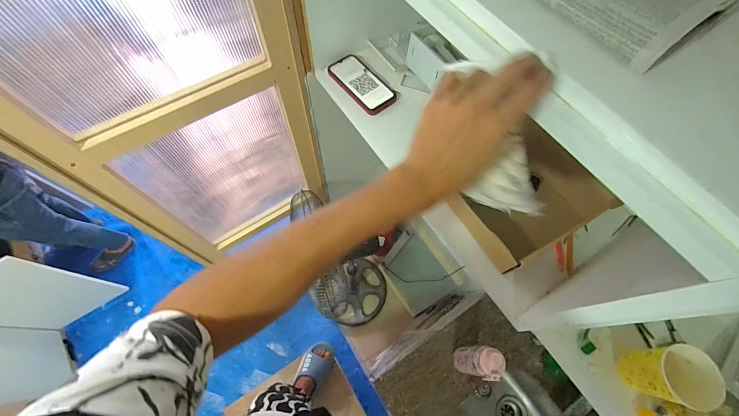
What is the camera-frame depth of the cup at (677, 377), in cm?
41.5
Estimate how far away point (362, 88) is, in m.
0.707
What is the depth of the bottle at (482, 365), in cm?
93.9
